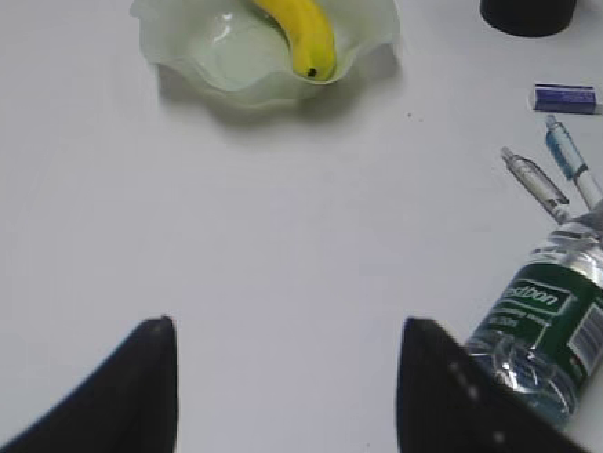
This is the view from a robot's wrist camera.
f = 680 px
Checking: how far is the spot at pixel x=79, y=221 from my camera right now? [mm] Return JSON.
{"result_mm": 458}
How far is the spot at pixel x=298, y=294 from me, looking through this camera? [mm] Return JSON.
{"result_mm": 419}
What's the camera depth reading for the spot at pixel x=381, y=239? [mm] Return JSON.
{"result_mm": 445}
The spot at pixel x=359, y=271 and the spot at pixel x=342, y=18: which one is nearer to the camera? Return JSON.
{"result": "spot at pixel x=359, y=271"}
